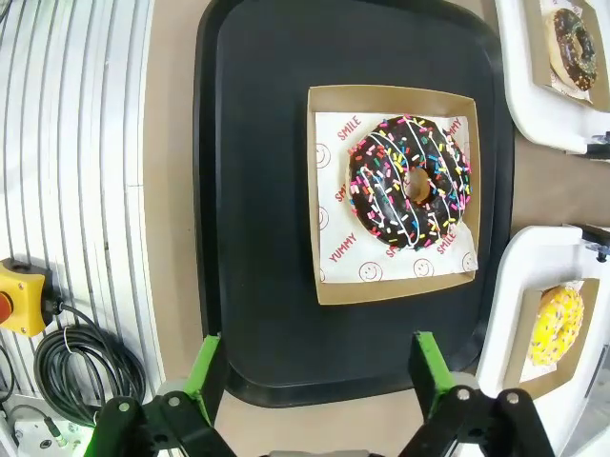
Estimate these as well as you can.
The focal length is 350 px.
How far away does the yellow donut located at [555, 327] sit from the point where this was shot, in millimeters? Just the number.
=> 268
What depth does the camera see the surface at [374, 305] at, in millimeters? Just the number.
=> 246
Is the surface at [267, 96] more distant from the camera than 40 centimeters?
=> Nope
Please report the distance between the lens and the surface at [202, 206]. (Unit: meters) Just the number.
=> 0.216
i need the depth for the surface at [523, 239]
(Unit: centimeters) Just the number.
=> 25.5
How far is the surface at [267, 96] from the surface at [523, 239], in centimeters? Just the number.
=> 23.6
